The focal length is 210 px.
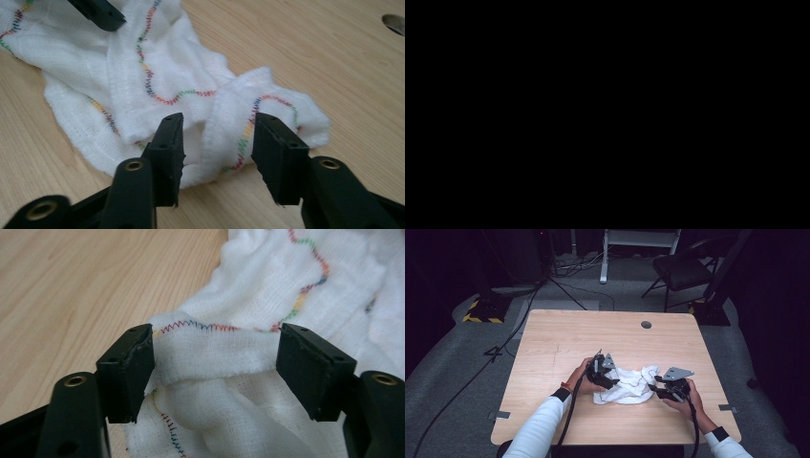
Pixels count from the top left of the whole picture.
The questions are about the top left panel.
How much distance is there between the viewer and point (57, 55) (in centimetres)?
15.0

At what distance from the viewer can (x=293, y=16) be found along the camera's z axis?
0.26 meters

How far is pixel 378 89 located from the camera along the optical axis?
20.8 cm

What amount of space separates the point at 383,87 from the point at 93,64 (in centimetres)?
27.0

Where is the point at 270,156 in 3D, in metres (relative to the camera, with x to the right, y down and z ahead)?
(0.026, 0.016, 0.079)

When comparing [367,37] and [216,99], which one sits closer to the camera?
[216,99]

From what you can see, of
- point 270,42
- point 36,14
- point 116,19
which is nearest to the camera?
point 116,19

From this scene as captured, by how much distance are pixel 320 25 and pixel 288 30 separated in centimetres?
5.0

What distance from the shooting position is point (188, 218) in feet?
0.42

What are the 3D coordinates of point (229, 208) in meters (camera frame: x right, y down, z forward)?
(0.018, 0.061, 0.134)

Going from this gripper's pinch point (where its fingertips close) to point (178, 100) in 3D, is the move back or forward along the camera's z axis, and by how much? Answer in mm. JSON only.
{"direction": "forward", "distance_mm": 23}

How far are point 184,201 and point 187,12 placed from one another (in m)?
0.20

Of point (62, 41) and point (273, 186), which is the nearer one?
point (273, 186)

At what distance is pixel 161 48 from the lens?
0.17m

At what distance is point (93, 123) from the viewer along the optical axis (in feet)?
0.45

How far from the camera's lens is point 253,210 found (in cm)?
13.5

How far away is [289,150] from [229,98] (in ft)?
0.22

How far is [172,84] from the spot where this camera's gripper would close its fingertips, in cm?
5.3

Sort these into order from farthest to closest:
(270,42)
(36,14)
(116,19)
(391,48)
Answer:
1. (391,48)
2. (270,42)
3. (36,14)
4. (116,19)

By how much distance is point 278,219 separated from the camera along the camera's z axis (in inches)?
5.27

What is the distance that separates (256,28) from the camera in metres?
0.23

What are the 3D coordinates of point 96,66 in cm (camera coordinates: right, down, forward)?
(-7.6, -3.5, 14.9)

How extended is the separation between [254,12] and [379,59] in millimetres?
152

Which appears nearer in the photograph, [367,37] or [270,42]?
[270,42]

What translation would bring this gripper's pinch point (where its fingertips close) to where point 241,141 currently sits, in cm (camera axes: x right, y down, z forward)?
(1.3, 0.9, 0.5)

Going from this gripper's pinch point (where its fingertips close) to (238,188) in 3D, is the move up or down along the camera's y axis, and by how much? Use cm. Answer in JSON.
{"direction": "down", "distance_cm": 4.4}

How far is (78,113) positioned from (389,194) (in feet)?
0.76
